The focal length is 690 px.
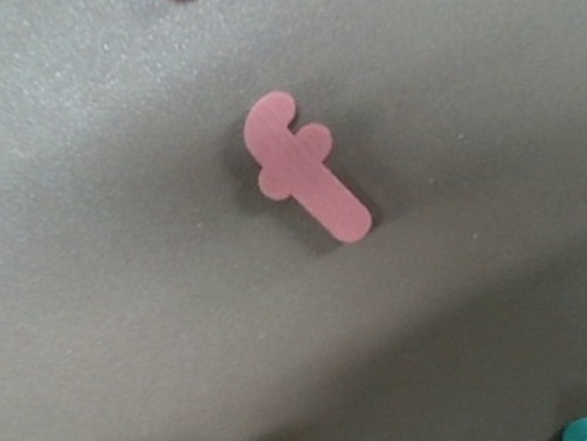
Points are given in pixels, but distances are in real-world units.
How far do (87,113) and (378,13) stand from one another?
6.1cm

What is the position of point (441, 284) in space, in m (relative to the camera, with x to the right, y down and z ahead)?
(0.031, 0.014, 0.145)

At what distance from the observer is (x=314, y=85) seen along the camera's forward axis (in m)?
0.138

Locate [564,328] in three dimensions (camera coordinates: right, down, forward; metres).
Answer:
(0.059, 0.024, 0.148)

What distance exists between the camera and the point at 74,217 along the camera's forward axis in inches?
5.49

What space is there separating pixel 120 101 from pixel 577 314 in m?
0.106

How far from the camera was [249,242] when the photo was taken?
14.2 cm

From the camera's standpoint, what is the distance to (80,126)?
13.7 centimetres

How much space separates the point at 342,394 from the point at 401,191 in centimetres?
4.6

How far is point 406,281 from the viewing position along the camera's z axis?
145 millimetres

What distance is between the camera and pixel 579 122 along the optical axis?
14.2 cm

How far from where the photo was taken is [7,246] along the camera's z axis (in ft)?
0.458

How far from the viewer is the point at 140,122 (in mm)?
138

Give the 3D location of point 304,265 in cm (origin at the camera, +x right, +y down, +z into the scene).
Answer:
(0.2, 1.0, 14.3)

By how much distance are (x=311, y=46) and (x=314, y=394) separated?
7.3 cm

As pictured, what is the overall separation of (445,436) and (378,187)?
58mm

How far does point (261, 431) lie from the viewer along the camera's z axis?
14.8 cm
